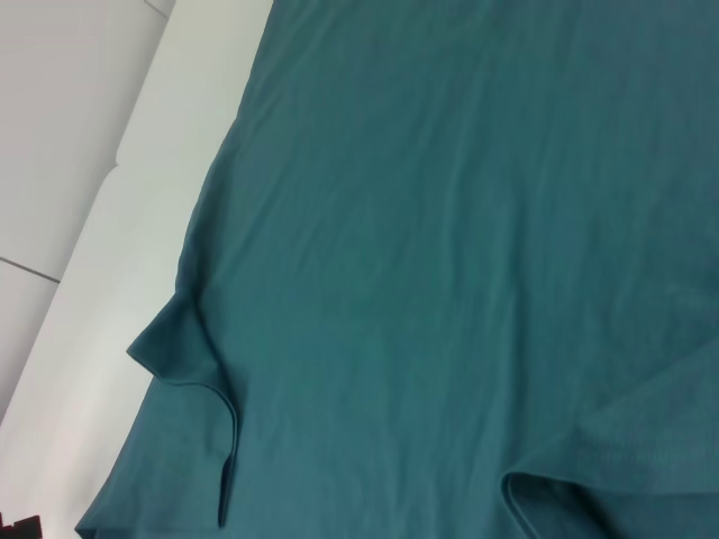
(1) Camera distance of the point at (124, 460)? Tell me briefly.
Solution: The camera sees the point at (124, 460) at a depth of 52.8cm.
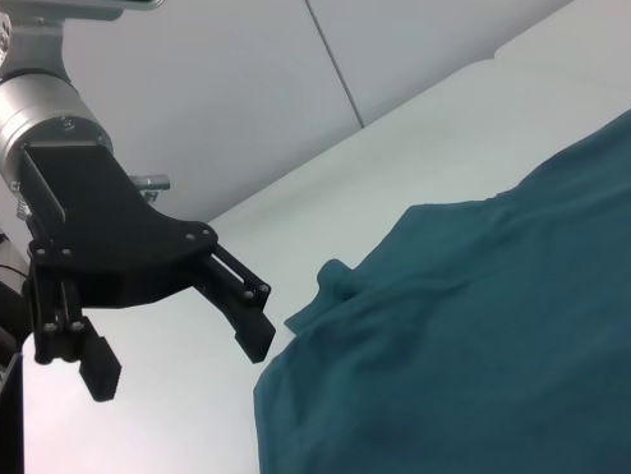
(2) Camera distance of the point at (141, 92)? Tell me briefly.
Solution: The camera sees the point at (141, 92) at a depth of 81.1cm.
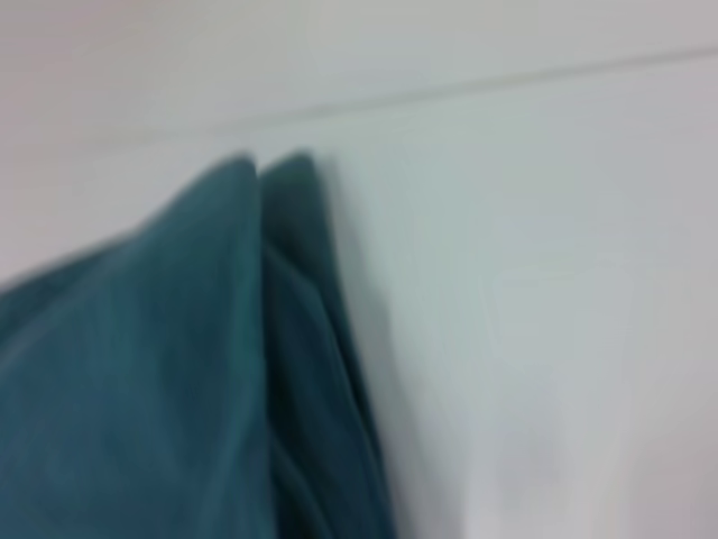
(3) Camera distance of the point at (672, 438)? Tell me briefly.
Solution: The camera sees the point at (672, 438) at a depth of 23.5cm.
